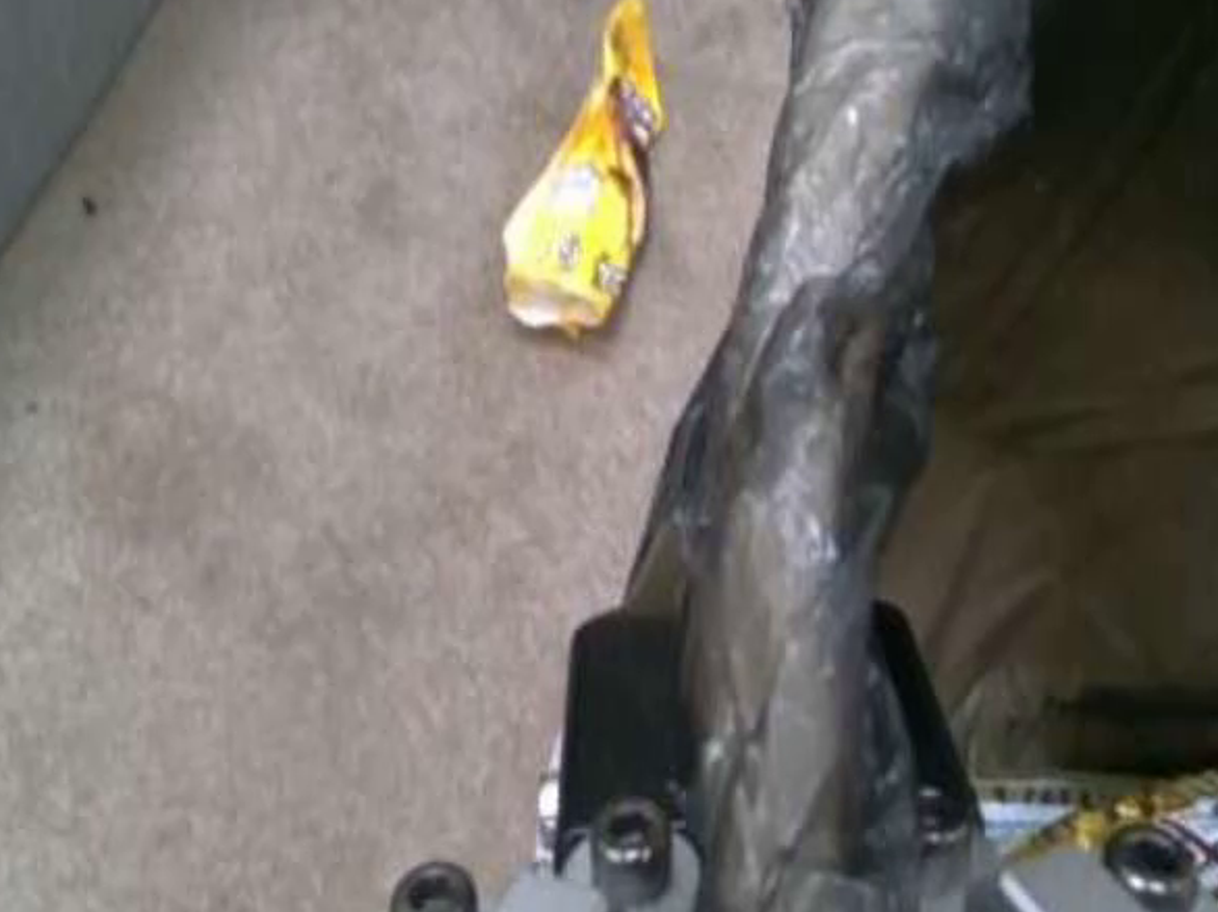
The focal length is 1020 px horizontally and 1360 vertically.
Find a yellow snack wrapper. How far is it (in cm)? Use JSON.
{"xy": [576, 221], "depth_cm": 62.6}
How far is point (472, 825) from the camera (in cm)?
47.7
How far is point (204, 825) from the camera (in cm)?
46.3
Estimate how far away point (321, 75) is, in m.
0.694
